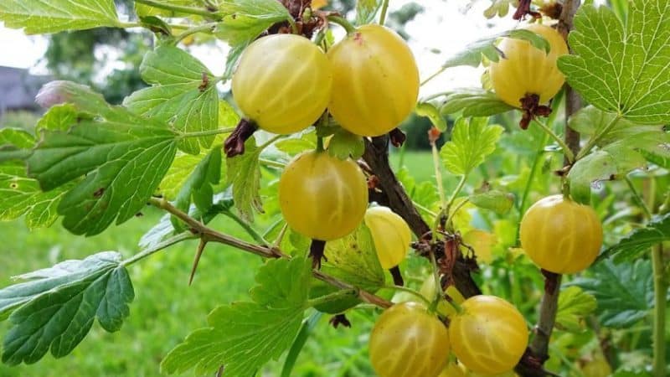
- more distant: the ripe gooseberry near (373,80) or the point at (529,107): the point at (529,107)
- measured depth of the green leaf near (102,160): 17.0 cm
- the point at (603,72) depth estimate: 19.1 cm
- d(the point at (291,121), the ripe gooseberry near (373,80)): 1.7 cm
